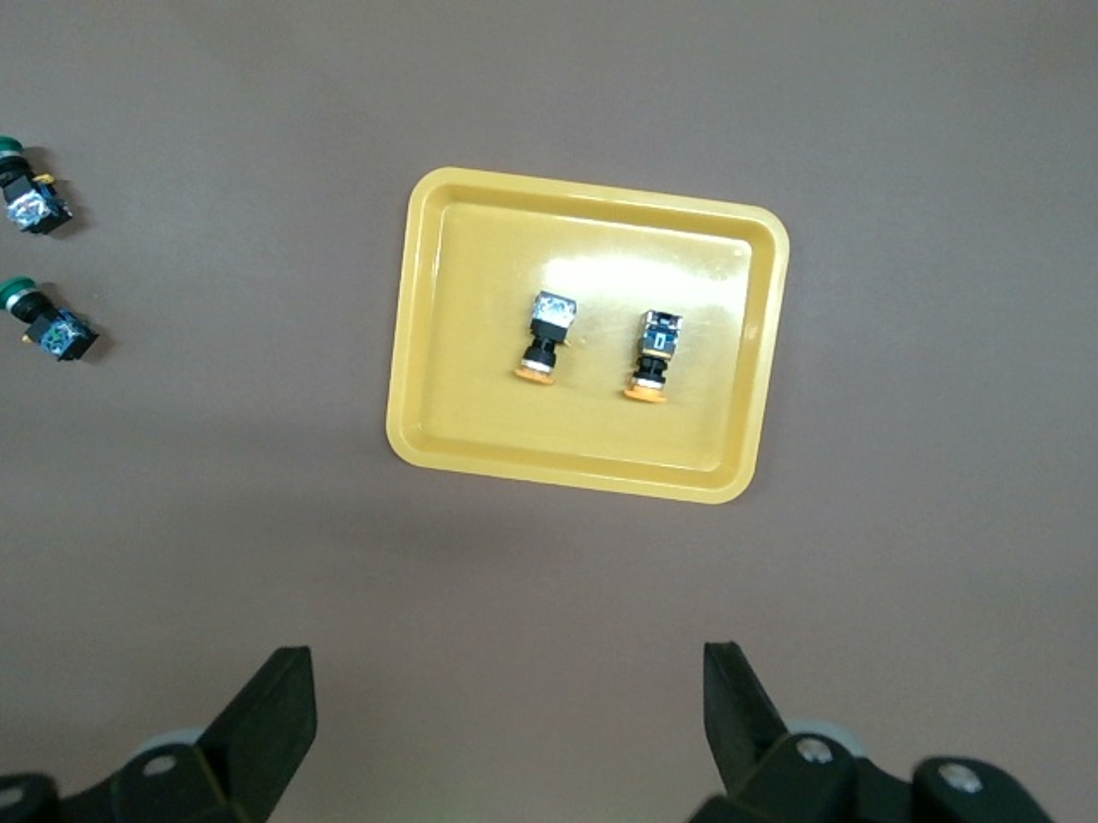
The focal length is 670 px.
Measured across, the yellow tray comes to 33.5 centimetres.
